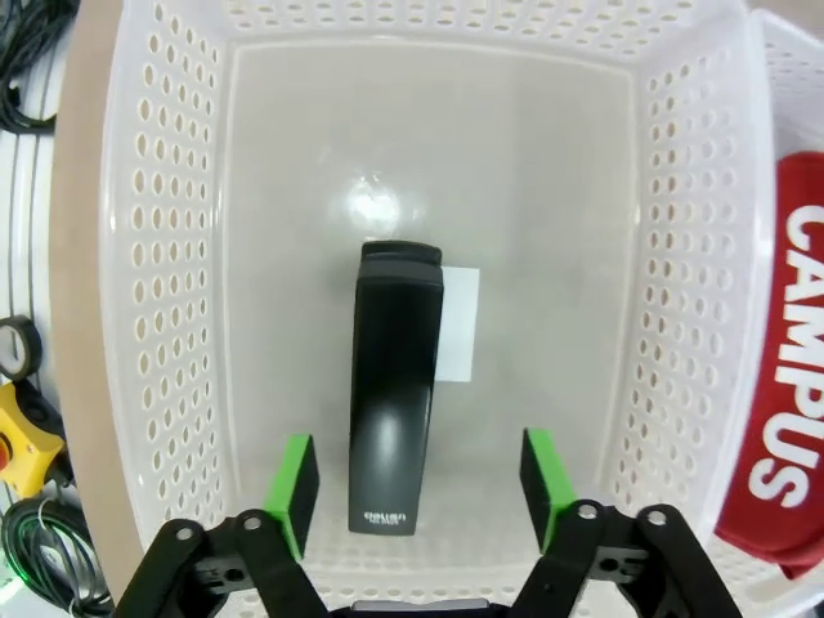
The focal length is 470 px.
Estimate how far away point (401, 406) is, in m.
0.157
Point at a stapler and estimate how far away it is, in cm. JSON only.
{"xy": [395, 388], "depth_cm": 15.4}
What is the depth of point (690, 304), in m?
0.162
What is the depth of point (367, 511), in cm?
17.3
